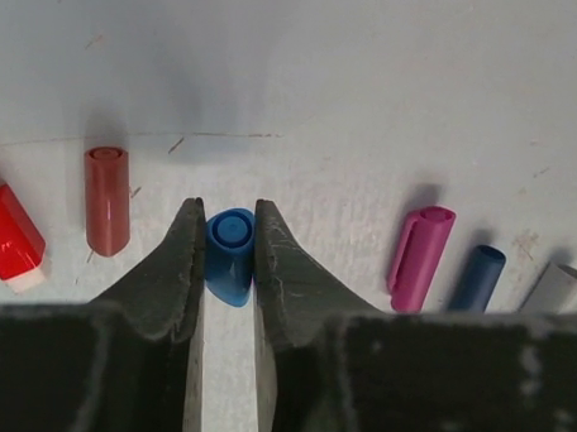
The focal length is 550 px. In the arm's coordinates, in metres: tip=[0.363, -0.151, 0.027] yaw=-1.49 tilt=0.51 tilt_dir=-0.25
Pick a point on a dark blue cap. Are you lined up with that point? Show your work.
Dark blue cap: pixel (228, 241)
Spot straight below the gripper: (221, 179)
Error right in the picture ≈ -0.005 m
Error up in the picture ≈ 0.007 m, after correcting for the viewing angle (in raw pixels, the point is below the landing spot)
Picture right, in the arm's axes = (cos(yaw), sin(yaw)) = (cos(-1.49), sin(-1.49)) = (0.081, -0.997)
Picture up, in the arm's axes = (-sin(yaw), cos(yaw)) = (0.997, 0.081)
Move = error right * picture right + error up * picture up = -0.005 * (0.081, -0.997) + 0.007 * (0.997, 0.081) = (0.007, 0.006) m
Target = tip + move = (0.363, -0.151) + (0.007, 0.006) = (0.370, -0.145) m
Distance to move = sqrt(0.007^2 + 0.006^2) = 0.009 m
Lined up (within 0.02 m)? 0.009 < 0.02, so yes
